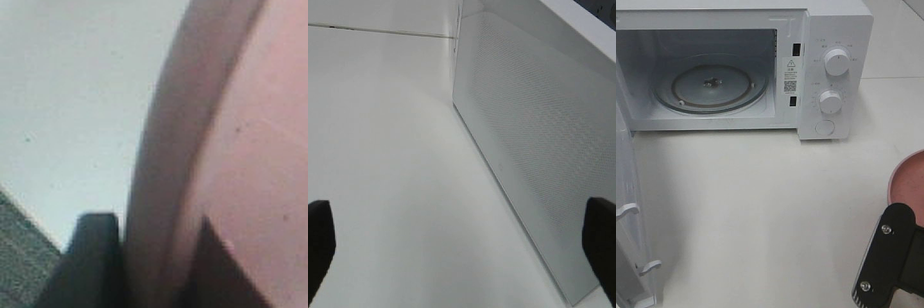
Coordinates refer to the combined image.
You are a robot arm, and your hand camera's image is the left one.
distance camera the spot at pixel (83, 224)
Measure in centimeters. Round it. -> 11
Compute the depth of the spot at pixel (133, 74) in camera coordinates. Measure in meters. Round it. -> 0.24
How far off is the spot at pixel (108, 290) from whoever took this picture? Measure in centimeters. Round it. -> 10
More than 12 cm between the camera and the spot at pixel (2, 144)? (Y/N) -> Y.
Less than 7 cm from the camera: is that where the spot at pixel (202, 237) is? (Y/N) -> N.
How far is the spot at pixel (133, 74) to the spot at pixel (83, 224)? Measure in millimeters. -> 133
